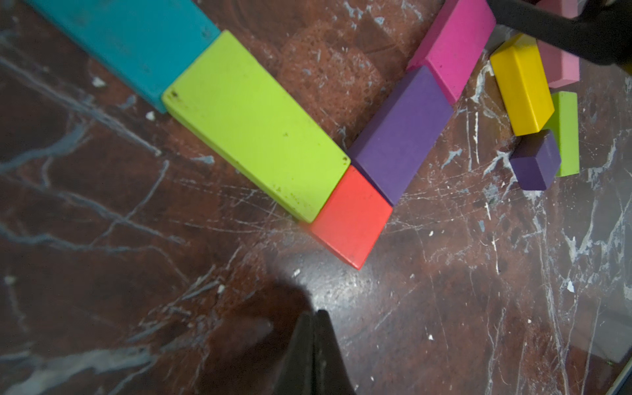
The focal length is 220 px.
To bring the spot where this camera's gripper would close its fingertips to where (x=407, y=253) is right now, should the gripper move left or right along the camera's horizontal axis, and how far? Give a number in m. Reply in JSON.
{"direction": "right", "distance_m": 0.052}

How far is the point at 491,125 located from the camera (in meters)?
0.154

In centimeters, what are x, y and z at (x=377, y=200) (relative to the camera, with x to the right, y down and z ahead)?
(2.7, 0.1, 9.5)

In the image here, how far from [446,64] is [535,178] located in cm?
11.6

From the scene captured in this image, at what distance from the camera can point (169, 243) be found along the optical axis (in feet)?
0.252

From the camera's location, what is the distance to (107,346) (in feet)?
0.231

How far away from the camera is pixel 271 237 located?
9.2 cm

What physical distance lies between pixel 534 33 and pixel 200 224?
0.627 feet

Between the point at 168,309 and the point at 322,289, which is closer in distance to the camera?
the point at 168,309

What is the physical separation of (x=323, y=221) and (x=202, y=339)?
0.061 m

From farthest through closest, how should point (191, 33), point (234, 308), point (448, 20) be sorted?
point (448, 20), point (234, 308), point (191, 33)

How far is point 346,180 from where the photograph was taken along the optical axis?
0.088 metres

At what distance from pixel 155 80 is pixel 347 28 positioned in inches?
3.39

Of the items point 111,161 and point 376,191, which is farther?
point 376,191

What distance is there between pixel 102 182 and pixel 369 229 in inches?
3.73

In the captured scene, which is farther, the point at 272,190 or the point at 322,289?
the point at 322,289

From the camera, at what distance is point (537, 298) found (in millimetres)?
186

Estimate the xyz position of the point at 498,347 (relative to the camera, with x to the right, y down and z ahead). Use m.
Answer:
(0.136, 0.104, 0.163)

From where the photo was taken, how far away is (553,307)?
0.649 ft

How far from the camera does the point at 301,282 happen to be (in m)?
0.097

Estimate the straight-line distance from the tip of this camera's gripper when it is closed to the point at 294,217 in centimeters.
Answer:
4.3

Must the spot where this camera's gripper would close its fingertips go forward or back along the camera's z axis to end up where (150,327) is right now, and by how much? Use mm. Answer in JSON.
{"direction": "back", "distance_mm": 20}

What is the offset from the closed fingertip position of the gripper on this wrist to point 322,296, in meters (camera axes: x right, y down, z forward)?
(0.004, -0.008, 0.007)

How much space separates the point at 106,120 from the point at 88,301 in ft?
0.174

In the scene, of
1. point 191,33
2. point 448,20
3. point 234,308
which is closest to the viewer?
point 191,33

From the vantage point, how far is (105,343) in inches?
2.77

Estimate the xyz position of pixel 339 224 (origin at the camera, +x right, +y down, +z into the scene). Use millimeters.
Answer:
(10, 10, 88)
